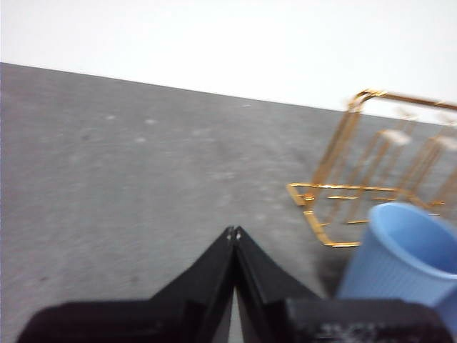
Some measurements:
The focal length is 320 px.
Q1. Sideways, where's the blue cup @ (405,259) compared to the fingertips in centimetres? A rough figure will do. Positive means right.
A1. 12

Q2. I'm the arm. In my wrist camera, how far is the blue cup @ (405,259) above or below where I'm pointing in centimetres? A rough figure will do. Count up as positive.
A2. -7

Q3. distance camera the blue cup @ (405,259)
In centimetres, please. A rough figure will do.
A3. 24

